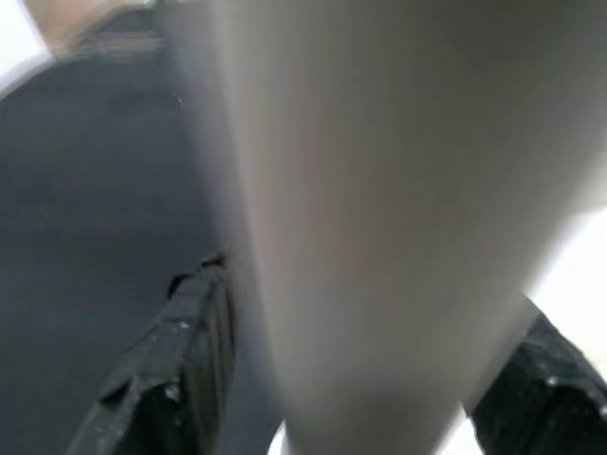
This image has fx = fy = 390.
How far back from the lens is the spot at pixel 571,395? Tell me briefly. Maybe 5.8 cm.
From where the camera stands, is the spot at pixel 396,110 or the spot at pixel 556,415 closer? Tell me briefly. Closer: the spot at pixel 396,110
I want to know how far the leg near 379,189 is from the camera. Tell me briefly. Around 5.3 cm.
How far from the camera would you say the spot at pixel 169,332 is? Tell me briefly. Depth: 6.9 cm.
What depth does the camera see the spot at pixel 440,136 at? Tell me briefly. About 4.1 cm.
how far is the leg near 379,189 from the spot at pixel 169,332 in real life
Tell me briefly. Around 4.6 cm.
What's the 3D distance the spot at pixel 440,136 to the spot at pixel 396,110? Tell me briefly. Straight line: 0.6 cm.
